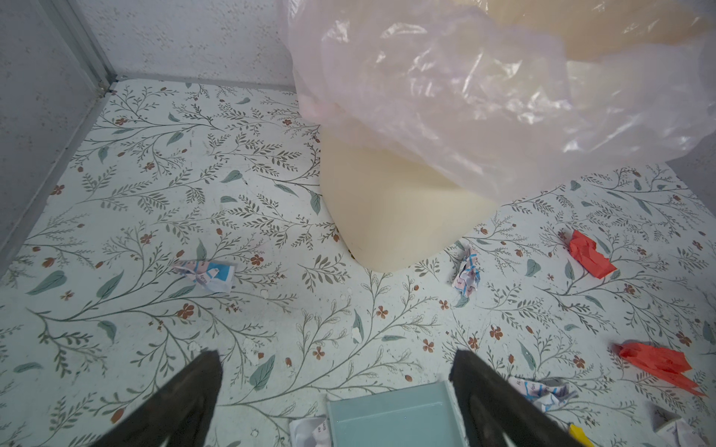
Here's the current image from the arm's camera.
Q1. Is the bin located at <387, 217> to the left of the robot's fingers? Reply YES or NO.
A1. NO

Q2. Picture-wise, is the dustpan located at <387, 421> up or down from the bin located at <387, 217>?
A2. down

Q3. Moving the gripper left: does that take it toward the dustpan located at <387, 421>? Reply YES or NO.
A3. NO

